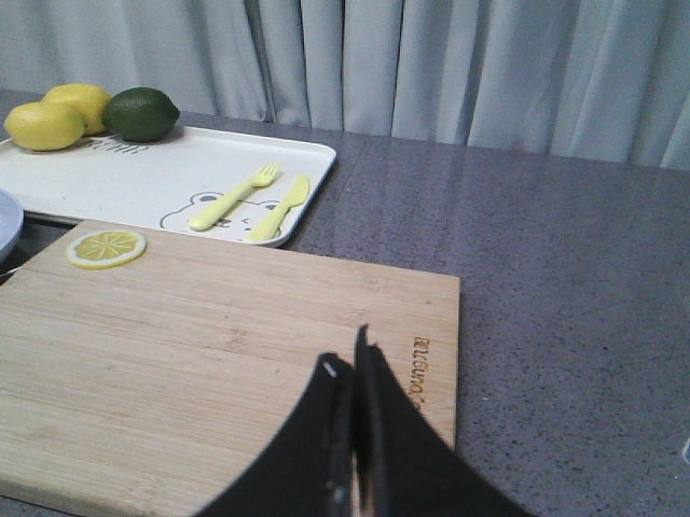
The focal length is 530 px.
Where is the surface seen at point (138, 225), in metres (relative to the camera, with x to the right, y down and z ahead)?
(-0.189, -0.019, 0.496)

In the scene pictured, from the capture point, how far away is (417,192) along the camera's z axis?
608 mm

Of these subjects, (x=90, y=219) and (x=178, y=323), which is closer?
(x=178, y=323)

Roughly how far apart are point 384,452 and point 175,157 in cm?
62.1

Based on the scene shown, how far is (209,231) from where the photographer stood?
1.624 ft

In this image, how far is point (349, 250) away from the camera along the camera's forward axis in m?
0.49

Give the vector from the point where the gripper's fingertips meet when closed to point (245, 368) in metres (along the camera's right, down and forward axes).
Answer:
(-0.062, 0.043, 0.209)

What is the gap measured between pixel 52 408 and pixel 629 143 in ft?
2.35

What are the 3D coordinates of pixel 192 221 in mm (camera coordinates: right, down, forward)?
(-139, -23, 497)

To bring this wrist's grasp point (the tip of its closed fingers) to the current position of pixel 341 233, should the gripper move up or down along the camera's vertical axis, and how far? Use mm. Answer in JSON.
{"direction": "up", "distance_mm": 44}

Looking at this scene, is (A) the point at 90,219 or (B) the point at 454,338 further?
(A) the point at 90,219

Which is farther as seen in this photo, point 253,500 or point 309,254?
point 309,254

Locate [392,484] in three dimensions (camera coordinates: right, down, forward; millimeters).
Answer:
(6, 30, 67)

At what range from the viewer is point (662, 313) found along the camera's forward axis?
42.9cm

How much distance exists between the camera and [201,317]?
1.200ft

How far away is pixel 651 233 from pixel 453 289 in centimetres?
27.8

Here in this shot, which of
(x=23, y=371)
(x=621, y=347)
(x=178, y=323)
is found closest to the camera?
(x=23, y=371)

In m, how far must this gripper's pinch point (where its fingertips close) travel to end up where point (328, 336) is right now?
0.24

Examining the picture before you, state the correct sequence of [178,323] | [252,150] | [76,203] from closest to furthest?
1. [178,323]
2. [76,203]
3. [252,150]

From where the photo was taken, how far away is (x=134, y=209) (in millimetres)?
524

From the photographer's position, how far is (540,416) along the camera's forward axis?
328 mm

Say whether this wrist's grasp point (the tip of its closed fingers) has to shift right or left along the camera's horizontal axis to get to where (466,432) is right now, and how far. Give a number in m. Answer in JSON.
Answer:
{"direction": "right", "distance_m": 0.070}

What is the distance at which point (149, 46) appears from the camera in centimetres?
78.2

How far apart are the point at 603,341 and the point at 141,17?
0.72m

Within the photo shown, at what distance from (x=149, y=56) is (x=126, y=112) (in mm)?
195

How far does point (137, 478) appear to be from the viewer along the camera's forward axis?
0.26 meters

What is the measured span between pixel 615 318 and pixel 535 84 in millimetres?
394
